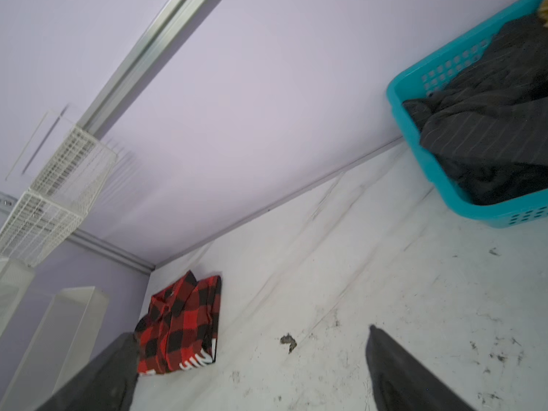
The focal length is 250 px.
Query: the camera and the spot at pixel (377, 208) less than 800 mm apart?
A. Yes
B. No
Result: A.
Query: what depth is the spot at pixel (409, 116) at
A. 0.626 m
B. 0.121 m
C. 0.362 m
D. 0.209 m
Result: C.
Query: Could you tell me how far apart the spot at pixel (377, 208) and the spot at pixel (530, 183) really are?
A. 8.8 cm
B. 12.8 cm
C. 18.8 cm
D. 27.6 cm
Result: C.
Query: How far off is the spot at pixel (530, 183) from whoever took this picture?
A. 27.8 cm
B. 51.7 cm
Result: A.
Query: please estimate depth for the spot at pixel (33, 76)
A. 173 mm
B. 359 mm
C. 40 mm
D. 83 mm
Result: B.
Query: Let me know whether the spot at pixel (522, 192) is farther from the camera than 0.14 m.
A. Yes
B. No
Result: A.
